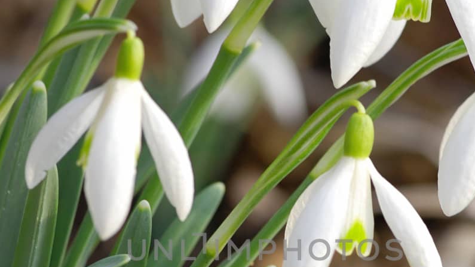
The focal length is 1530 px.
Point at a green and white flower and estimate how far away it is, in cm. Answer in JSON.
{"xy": [115, 144], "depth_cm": 19.5}
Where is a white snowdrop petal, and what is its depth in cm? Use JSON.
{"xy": [367, 5], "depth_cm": 20.5}
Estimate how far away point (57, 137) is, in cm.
20.1
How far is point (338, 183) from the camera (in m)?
0.210
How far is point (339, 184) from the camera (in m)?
0.210
